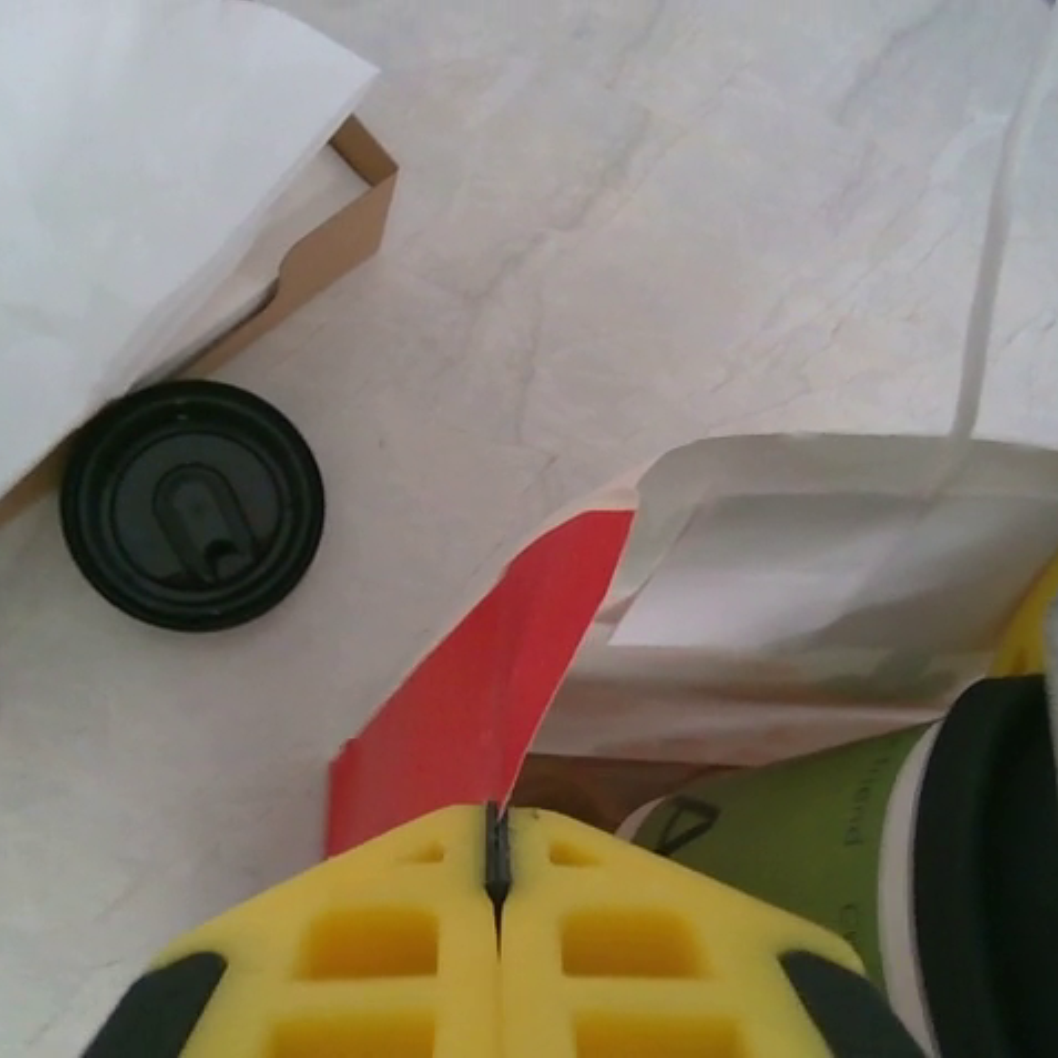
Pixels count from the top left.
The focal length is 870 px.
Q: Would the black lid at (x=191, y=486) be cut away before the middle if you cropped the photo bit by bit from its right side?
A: No.
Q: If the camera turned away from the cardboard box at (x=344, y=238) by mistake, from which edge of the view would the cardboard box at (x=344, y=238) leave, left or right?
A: Left.
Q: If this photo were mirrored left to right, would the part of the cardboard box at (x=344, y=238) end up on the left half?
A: No.
